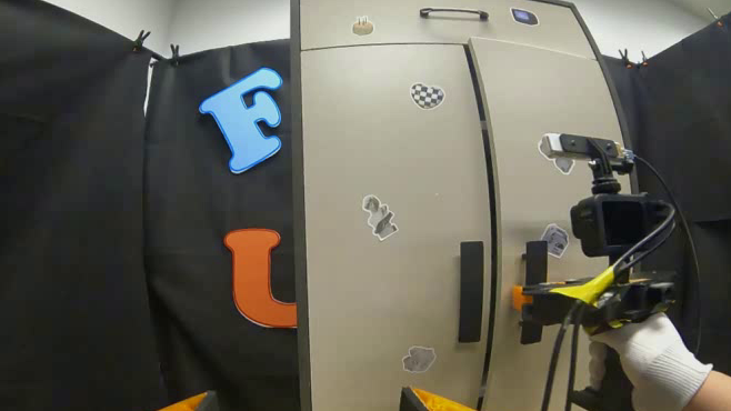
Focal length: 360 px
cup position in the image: Cup not found
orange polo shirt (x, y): Not in this picture
